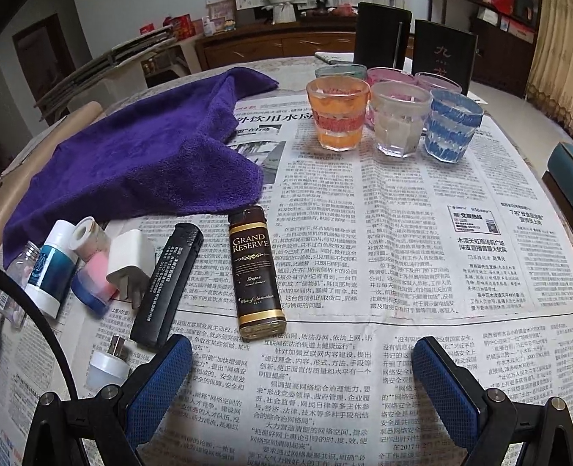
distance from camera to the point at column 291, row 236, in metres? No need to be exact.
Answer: Estimated at 0.15 m.
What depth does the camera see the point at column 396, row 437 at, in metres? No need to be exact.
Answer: Somewhere near 0.08 m.
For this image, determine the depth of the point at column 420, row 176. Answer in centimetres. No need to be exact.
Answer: About 18 cm from the camera.
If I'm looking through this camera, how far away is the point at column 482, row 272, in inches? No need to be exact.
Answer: The camera is 5 in from the point at column 482, row 272.
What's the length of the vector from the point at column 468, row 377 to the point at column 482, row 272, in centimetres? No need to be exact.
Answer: 8 cm or so.
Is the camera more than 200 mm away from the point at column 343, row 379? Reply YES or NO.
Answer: NO.
